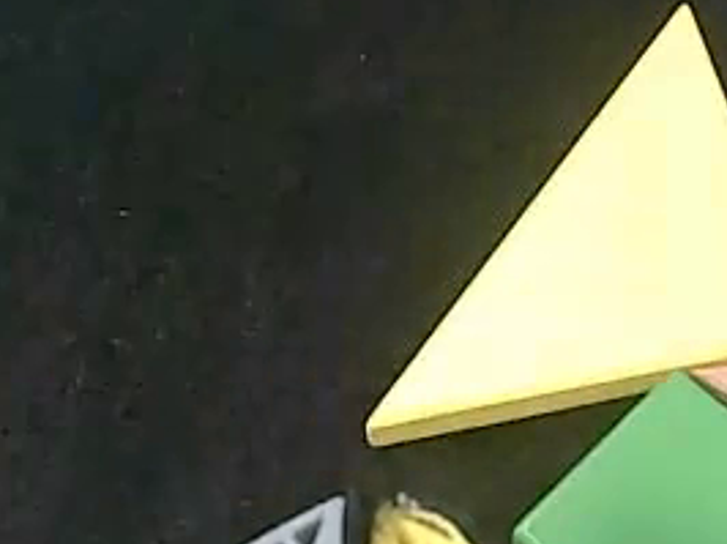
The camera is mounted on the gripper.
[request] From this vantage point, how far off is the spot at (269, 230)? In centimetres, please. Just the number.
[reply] 20.6
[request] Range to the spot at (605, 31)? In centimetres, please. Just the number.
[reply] 22.1
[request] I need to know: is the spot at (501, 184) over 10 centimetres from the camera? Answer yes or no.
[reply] yes
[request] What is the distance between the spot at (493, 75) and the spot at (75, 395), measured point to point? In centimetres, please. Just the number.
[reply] 8.9
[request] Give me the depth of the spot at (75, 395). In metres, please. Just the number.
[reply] 0.194
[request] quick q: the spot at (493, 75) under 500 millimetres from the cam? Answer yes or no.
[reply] yes
